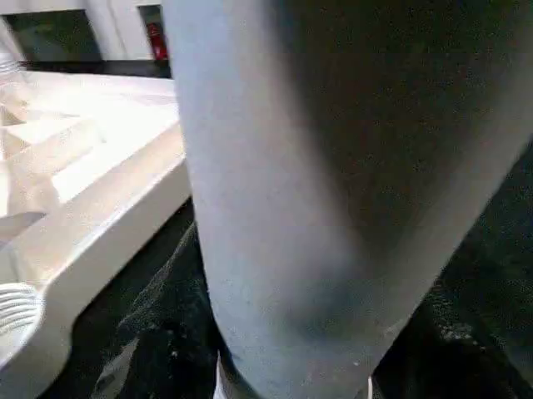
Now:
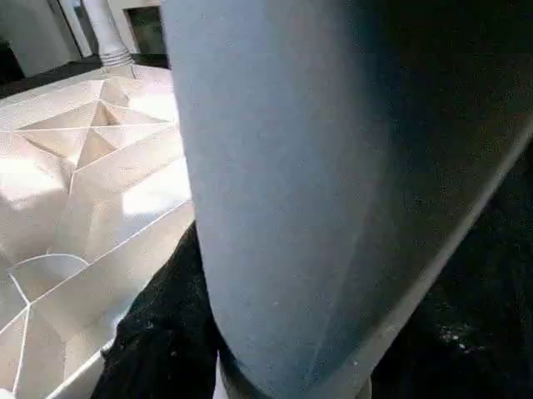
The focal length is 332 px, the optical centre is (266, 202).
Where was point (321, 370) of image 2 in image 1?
on the gripper
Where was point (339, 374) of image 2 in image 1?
on the gripper
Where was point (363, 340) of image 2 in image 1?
on the gripper
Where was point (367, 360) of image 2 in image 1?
on the gripper
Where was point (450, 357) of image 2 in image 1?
on the gripper
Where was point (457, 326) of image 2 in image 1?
on the gripper
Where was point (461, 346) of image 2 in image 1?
on the gripper
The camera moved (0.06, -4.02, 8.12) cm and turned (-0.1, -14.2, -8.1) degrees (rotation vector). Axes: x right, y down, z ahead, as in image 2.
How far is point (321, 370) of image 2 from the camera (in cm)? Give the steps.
Same point in image 1: it moves with the camera, so can't triangulate
Depth ≈ 7.0 cm
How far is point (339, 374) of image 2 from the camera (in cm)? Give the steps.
Same point in image 1: it moves with the camera, so can't triangulate
Depth ≈ 7.2 cm
